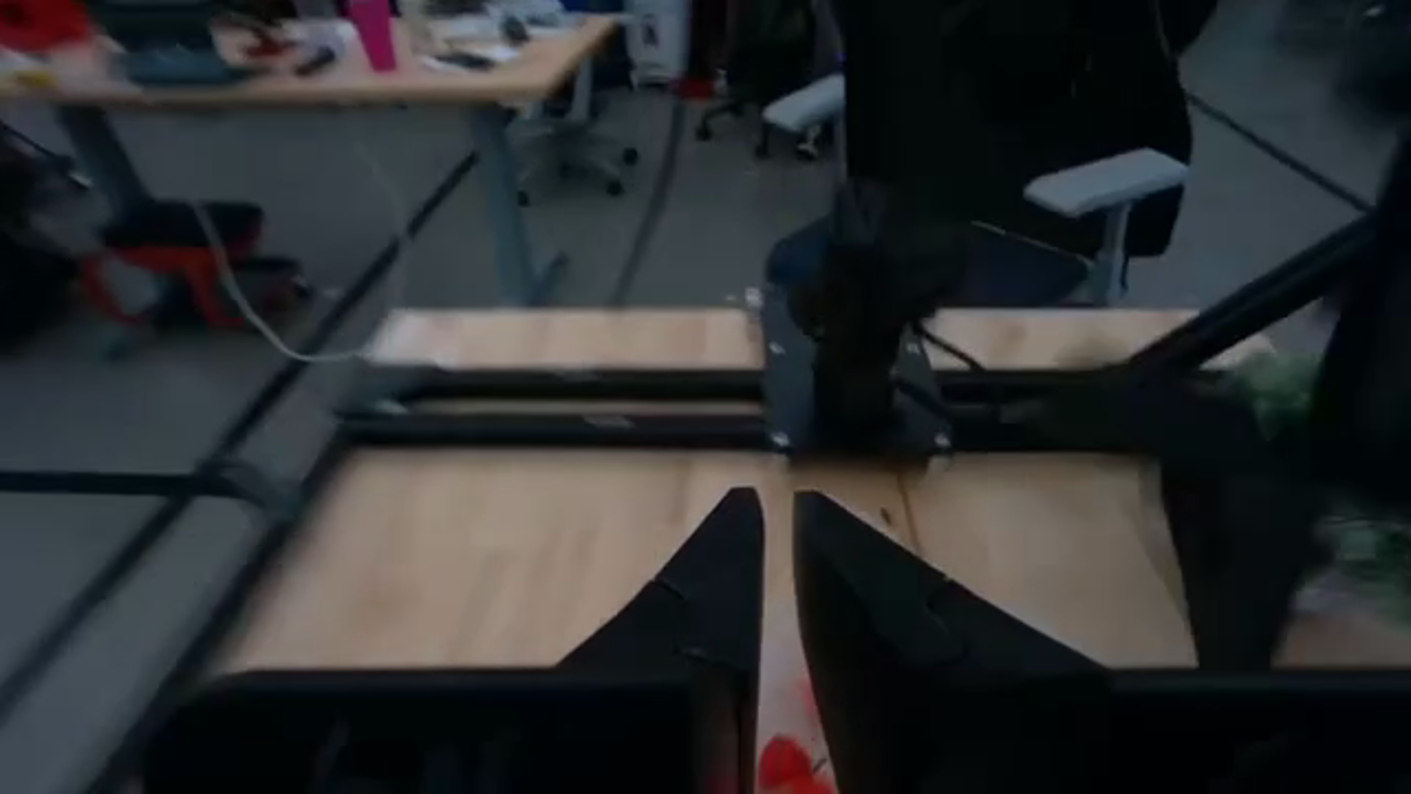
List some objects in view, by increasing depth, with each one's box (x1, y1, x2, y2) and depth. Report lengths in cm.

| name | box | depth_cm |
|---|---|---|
| wooden desk | [218, 311, 1195, 739] | 44.7 |
| office chair | [765, 0, 1213, 307] | 131.1 |
| wooden desk | [0, 15, 617, 304] | 167.0 |
| red and black stool | [82, 201, 309, 329] | 218.2 |
| office chair | [694, 0, 818, 159] | 320.5 |
| office chair | [518, 0, 639, 205] | 323.2 |

